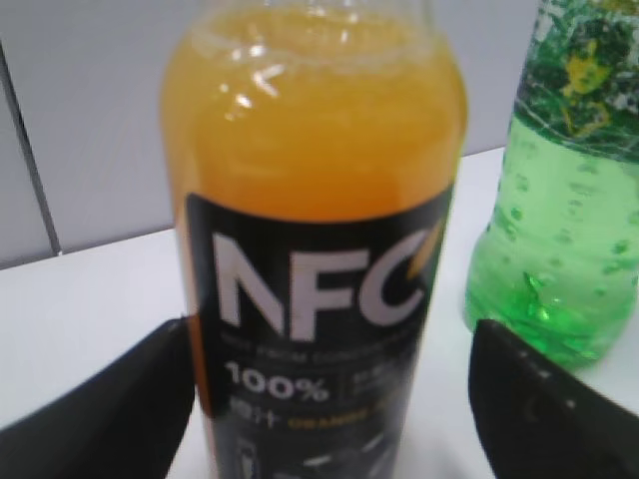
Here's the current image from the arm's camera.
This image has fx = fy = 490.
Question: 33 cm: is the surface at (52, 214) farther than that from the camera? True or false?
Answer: false

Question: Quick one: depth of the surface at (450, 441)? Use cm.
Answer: 16.6 cm

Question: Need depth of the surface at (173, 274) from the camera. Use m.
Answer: 0.230 m

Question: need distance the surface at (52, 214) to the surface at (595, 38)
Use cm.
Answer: 22.8 cm

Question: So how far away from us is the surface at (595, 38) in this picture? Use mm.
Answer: 133 mm

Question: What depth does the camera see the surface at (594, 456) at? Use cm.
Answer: 6.8 cm

